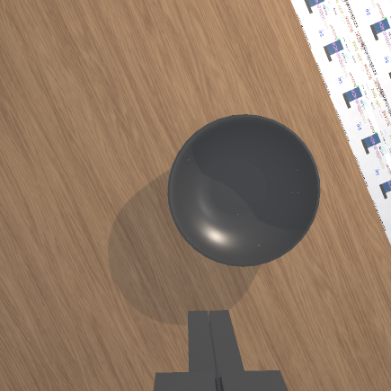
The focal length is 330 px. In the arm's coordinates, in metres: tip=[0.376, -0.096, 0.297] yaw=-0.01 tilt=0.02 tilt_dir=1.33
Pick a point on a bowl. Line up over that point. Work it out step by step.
Bowl: at (244, 190)
Going straight down, the gripper lands at: (191, 215)
Gap right in the picture ≈ 0.076 m
Gap up in the picture ≈ 0.033 m
Picture right, in the arm's axes = (cos(yaw), sin(yaw)) = (cos(-0.01), sin(-0.01)) = (1.000, -0.010)
Picture up, in the arm's axes = (-sin(yaw), cos(yaw)) = (0.010, 1.000)
Move = gap right × picture right + gap up × picture up = 0.076 × (1.000, -0.010) + 0.033 × (0.010, 1.000) = (0.076, 0.032) m
Goal = tip + move = (0.376, -0.096) + (0.076, 0.032) = (0.452, -0.064) m
Distance to move = √(0.076² + 0.032²) = 0.082 m
Lined up to begin with (within 0.02 m)? 0.082 ≥ 0.02, so no
